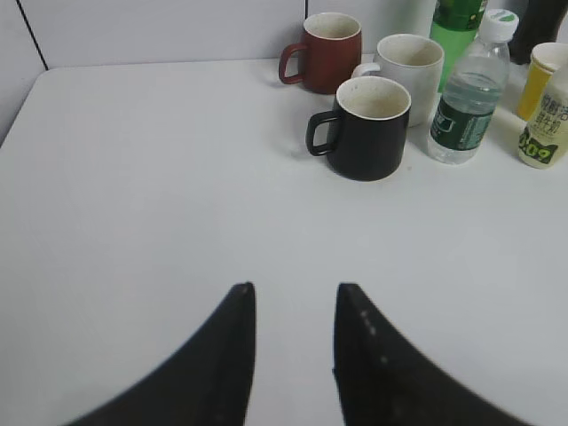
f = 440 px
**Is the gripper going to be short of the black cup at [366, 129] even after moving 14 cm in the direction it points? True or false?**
True.

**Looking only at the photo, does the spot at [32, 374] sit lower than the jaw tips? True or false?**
True.

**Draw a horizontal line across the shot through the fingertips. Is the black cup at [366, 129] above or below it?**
Above.

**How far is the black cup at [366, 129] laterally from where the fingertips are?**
Right 8.0 cm.

